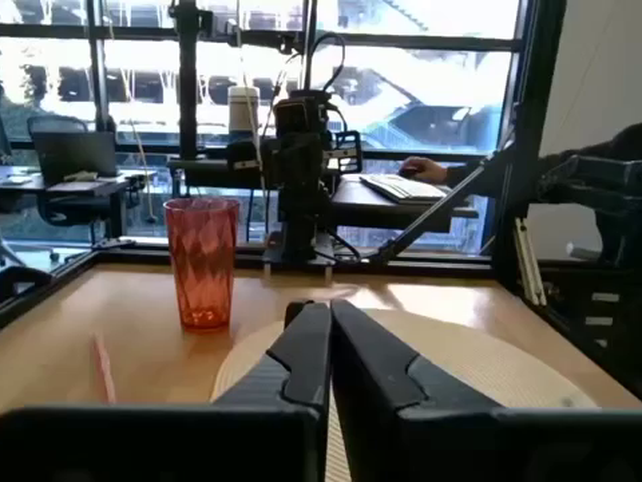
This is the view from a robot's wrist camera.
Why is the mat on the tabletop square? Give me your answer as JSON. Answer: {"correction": "The mat isn't square; it is round."}
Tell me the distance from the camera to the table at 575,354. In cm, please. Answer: 55.4
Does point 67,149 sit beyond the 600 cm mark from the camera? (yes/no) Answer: no
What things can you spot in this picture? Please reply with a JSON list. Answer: ["tumbler", "round placemat", "wooden tabletop", "robot arm", "black gripper", "laptop", "office chair", "keyboard", "person's arm", "windows"]
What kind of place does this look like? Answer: An office-like robotics workspace
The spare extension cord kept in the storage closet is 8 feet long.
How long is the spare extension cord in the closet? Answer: 8 feet
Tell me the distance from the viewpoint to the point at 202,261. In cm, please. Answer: 50.5
